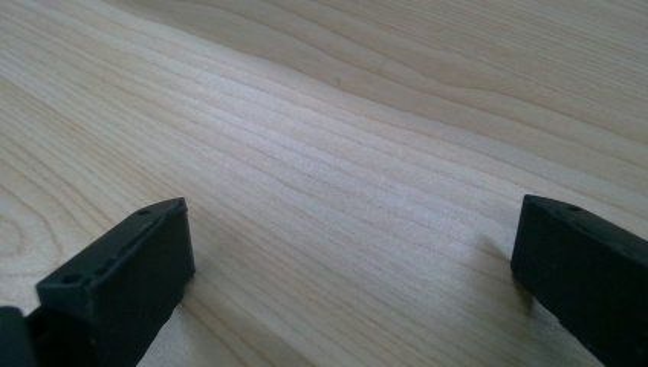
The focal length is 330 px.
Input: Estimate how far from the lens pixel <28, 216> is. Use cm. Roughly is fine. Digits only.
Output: 10
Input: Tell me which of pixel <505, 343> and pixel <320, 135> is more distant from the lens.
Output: pixel <320, 135>
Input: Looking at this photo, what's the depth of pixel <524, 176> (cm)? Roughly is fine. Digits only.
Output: 11
